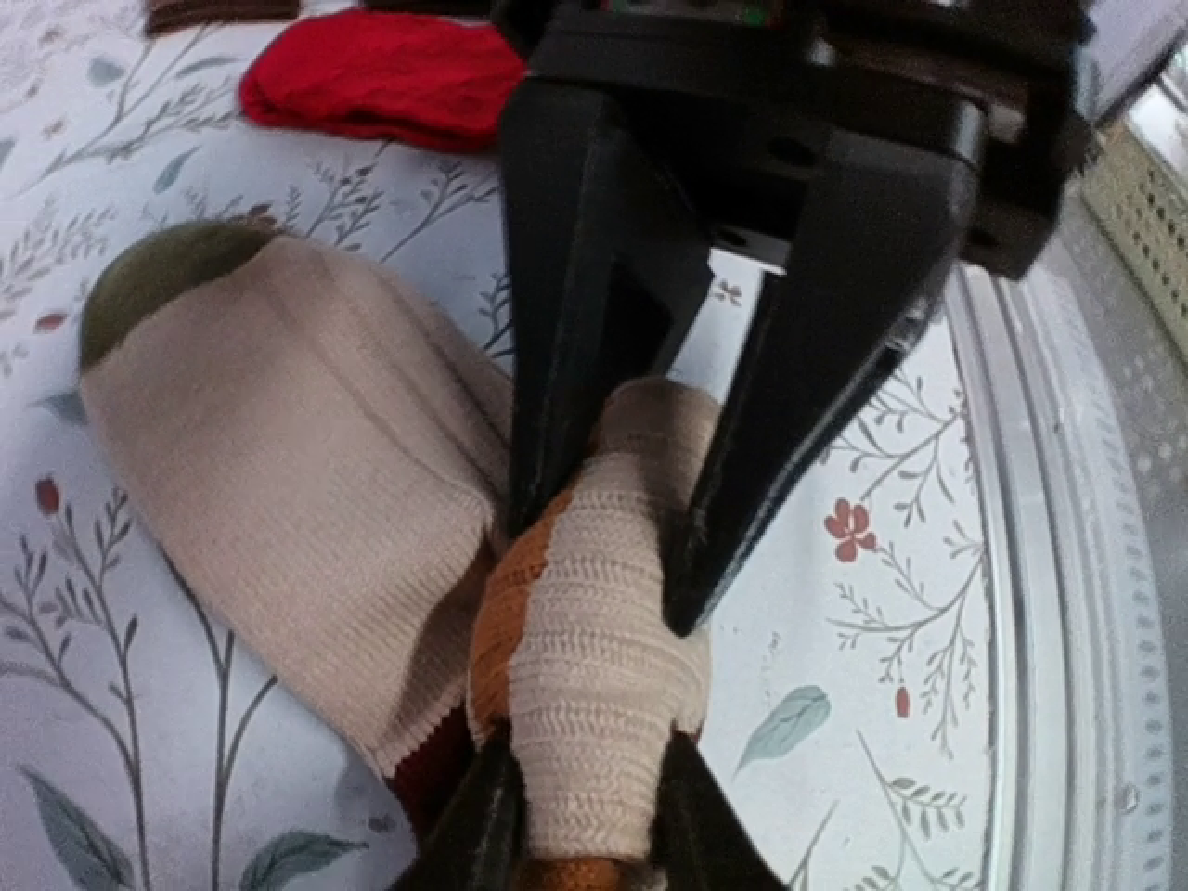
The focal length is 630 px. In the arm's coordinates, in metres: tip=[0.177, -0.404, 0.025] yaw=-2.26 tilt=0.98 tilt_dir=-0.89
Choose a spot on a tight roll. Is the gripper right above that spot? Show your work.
Tight roll: pixel (591, 641)
Where the gripper would land: (590, 756)
Error right in the picture ≈ -0.006 m
Error up in the picture ≈ 0.016 m
Picture right, in the arm's axes = (cos(yaw), sin(yaw)) = (cos(-2.26), sin(-2.26)) = (-0.636, -0.772)
Picture up, in the arm's axes = (-sin(yaw), cos(yaw)) = (0.772, -0.636)
Move = error right * picture right + error up * picture up = -0.006 * (-0.636, -0.772) + 0.016 * (0.772, -0.636) = (0.016, -0.006) m
Goal = tip + move = (0.177, -0.404) + (0.016, -0.006) = (0.193, -0.410) m
Distance to move = sqrt(0.016^2 + (-0.006)^2) = 0.017 m
Lined up (within 0.02 m)? 0.017 < 0.02, so yes
